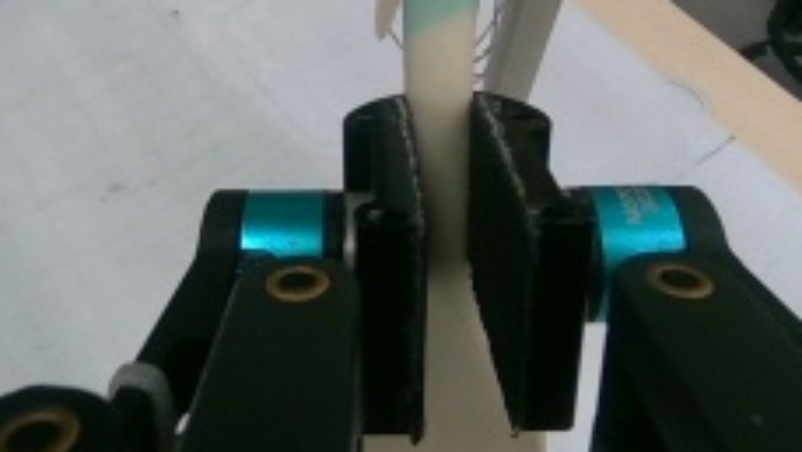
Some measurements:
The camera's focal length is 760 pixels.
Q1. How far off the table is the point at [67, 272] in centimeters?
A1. It's 0.0 centimetres up.

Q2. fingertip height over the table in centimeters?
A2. I'd estimate 28.9 centimetres.

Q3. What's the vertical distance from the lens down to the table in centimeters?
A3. It's 38.2 centimetres up.

